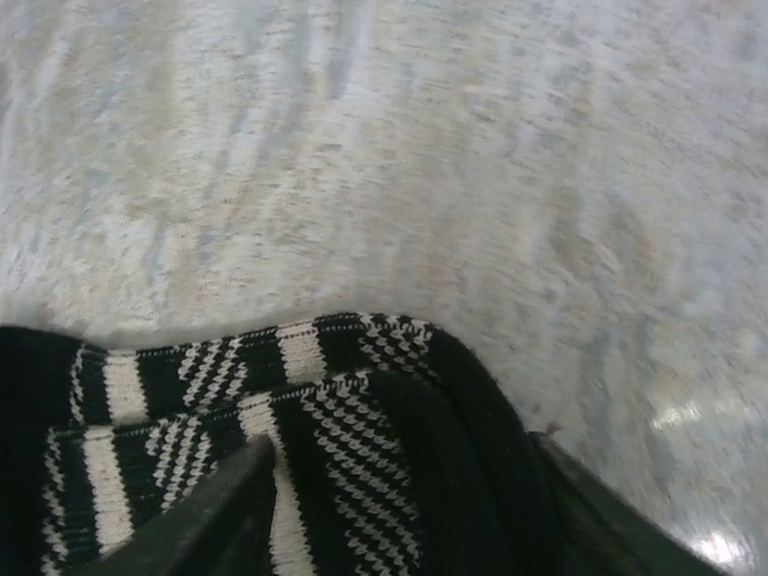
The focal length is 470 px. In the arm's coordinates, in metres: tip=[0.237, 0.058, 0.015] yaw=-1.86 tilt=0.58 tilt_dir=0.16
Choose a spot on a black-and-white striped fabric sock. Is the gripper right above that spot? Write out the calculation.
Black-and-white striped fabric sock: pixel (409, 474)
Spot straight below the gripper: (398, 460)
Error right in the image ≈ 0.002 m
Error up in the image ≈ -0.003 m
Image right, in the arm's axes = (cos(yaw), sin(yaw)) = (cos(-1.86), sin(-1.86)) = (-0.285, -0.958)
Image up, in the arm's axes = (-sin(yaw), cos(yaw)) = (0.958, -0.285)
Move = error right × image right + error up × image up = 0.002 × (-0.285, -0.958) + (-0.003) × (0.958, -0.285) = (-0.003, -0.001) m
Target = tip + move = (0.237, 0.058) + (-0.003, -0.001) = (0.234, 0.057) m
Distance to move = √((-0.003)² + (-0.001)²) = 0.003 m
Lined up (within 0.02 m)? 0.003 < 0.02, so yes
